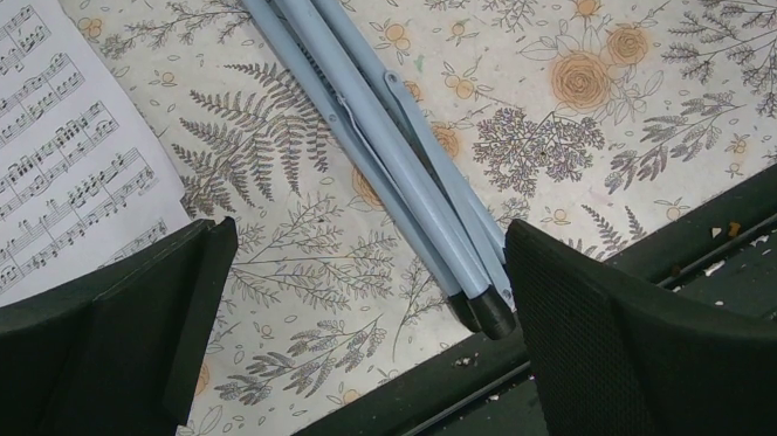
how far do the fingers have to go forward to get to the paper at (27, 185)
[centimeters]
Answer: Approx. 12 cm
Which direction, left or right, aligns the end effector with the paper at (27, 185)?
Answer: Left
